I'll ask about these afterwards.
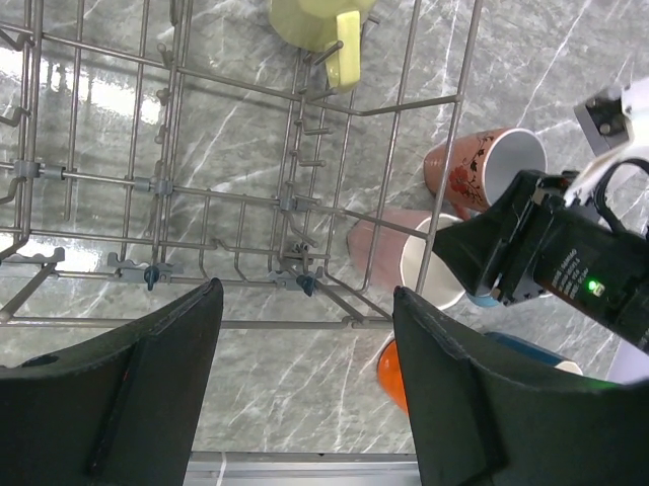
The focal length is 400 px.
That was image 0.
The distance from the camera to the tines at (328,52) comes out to 264 mm.
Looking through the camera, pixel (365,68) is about 389 mm away.
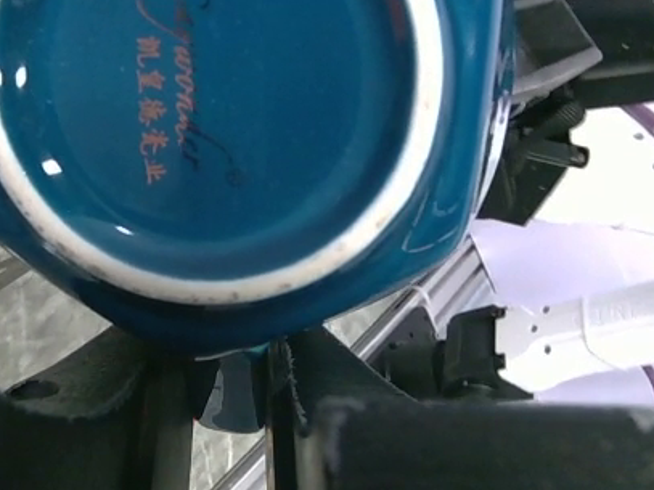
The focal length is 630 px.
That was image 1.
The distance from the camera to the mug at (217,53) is 76 mm.
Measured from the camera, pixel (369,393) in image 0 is 473 mm away.
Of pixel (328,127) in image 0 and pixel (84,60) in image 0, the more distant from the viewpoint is pixel (328,127) in image 0.
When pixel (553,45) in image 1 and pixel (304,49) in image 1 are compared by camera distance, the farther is pixel (553,45) in image 1.
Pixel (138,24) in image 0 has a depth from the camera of 307 mm.
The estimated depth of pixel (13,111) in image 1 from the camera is 72 mm.
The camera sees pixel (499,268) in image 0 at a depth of 294 mm.
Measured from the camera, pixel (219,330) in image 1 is 81 mm away.
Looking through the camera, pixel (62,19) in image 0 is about 288 mm away.
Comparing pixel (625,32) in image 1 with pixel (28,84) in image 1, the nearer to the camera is pixel (28,84) in image 1.
